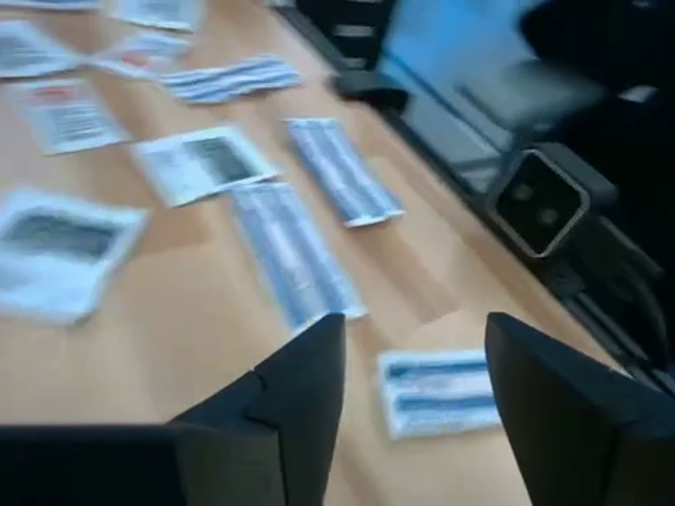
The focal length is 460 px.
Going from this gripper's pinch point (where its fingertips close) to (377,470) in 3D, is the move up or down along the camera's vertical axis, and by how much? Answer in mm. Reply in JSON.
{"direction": "down", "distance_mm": 53}

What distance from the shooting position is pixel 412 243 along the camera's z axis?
0.764 feet

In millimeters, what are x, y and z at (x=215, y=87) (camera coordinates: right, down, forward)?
(-76, -104, 294)

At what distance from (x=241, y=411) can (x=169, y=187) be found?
7.14 inches

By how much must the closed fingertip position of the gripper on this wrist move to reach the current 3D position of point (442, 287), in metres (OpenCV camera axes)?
(0.031, -0.004, 0.107)

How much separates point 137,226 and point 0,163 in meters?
0.069

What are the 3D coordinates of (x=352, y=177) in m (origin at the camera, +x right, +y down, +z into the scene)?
(0.009, -0.042, 0.257)

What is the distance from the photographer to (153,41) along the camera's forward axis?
0.320 metres

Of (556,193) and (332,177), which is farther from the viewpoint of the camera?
(332,177)

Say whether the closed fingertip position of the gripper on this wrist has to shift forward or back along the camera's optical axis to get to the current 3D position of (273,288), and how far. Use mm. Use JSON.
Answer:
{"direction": "forward", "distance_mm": 87}

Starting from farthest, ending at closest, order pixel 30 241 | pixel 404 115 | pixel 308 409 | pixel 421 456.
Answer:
pixel 404 115 > pixel 30 241 > pixel 421 456 > pixel 308 409

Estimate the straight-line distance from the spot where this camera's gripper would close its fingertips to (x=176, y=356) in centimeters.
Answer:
9.7

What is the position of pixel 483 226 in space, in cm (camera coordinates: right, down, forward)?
(8.4, -1.5, 25.5)

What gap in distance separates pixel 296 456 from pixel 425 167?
0.794 feet

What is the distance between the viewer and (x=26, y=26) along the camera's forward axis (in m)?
0.298

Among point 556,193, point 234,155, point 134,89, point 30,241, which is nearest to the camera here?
point 30,241

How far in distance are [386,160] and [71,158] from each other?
16.5 centimetres

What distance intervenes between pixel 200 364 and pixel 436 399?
0.089 metres

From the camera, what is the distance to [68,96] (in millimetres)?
257

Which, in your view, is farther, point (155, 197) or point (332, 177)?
point (332, 177)

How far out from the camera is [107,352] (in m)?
0.162

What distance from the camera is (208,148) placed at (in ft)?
0.817

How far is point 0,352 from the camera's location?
15.6 cm

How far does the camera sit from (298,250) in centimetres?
21.0

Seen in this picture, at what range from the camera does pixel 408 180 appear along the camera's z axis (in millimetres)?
271
